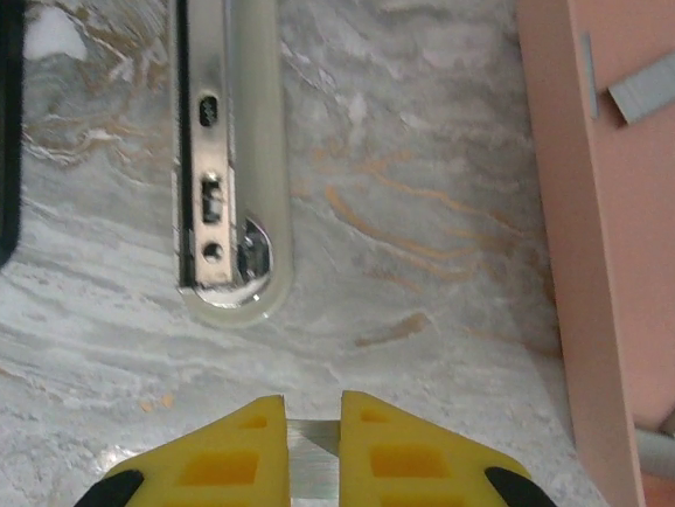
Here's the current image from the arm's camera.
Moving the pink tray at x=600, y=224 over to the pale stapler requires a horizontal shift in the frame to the left.
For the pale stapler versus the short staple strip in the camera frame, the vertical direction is up.
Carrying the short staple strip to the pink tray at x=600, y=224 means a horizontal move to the right in the frame.
